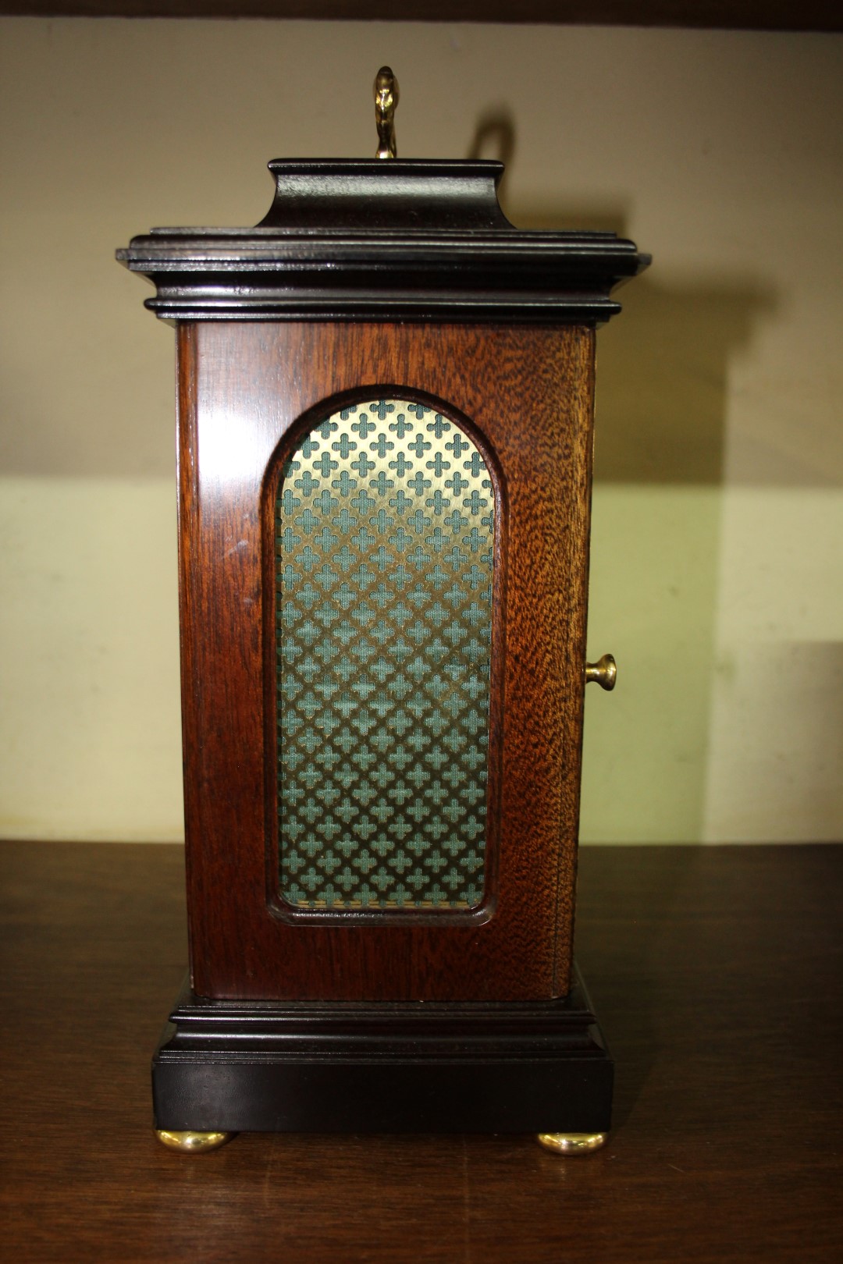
[request] From this vantage point, how far off is the wooden clock case at [239, 417]?
[reply] 48.8 centimeters.
[request] What's the distance from my viewpoint to the brass bun foot at [192, 1141]?
[reply] 50.4 centimeters.
[request] what is distance of the arched side panel at [382, 665] to the camera
[reply] 50.6 centimeters.
[request] Taking 100 centimeters as the threshold, is the ebonized top molding at [383, 254] beyond it from the camera?
[reply] Nope.
[request] Measure the straight-line distance from the clock plinth base at [381, 1067] to the brass bun foot at [192, 1141].
[reply] 6.2 centimeters.
